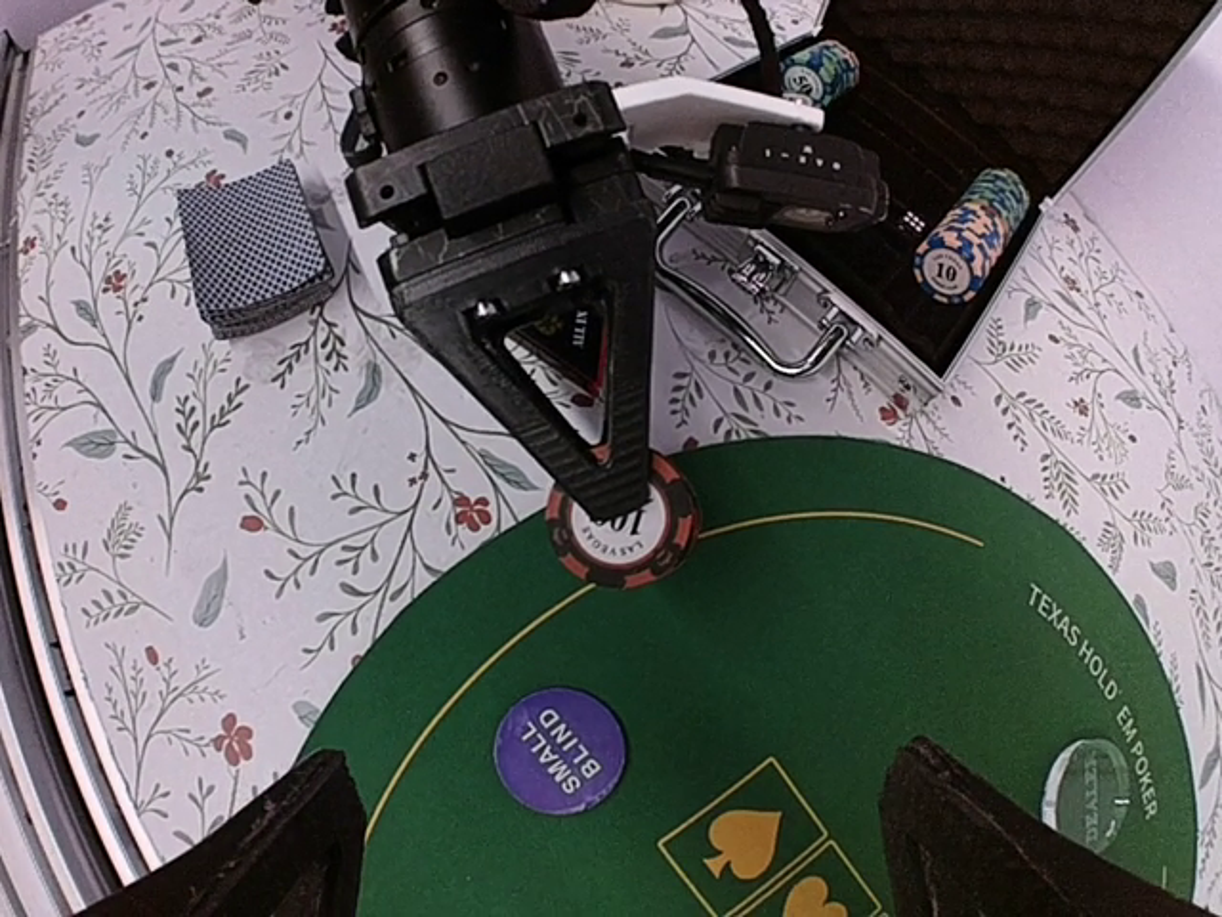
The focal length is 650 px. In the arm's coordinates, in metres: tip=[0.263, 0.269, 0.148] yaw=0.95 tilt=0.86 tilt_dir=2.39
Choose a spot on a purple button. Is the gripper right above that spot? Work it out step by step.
Purple button: pixel (562, 753)
Spot straight below the gripper: (566, 750)
Offset right in the image ≈ -0.002 m
Offset up in the image ≈ -0.001 m
Image right, in the arm's axes = (cos(yaw), sin(yaw)) = (cos(0.95), sin(0.95)) = (0.582, 0.813)
Image up, in the arm's axes = (-sin(yaw), cos(yaw)) = (-0.813, 0.582)
Move = offset right * image right + offset up * image up = -0.002 * (0.582, 0.813) + (-0.001) * (-0.813, 0.582) = (0.000, -0.002) m
Goal = tip + move = (0.263, 0.269) + (0.000, -0.002) = (0.263, 0.267) m
Distance to move = sqrt(0.000^2 + (-0.002)^2) = 0.002 m
Lined up (within 0.02 m)? 0.002 < 0.02, so yes
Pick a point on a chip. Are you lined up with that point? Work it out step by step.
Chip: pixel (625, 553)
Spot straight below the gripper: (566, 750)
Offset right in the image ≈ 0.011 m
Offset up in the image ≈ 0.056 m
Image right, in the arm's axes = (cos(yaw), sin(yaw)) = (cos(0.95), sin(0.95)) = (0.582, 0.813)
Image up, in the arm's axes = (-sin(yaw), cos(yaw)) = (-0.813, 0.582)
Move = offset right * image right + offset up * image up = 0.011 * (0.582, 0.813) + 0.056 * (-0.813, 0.582) = (-0.039, 0.042) m
Goal = tip + move = (0.263, 0.269) + (-0.039, 0.042) = (0.224, 0.311) m
Distance to move = sqrt((-0.039)^2 + 0.042^2) = 0.057 m
Lined up (within 0.02 m)? 0.057 >= 0.02, so no
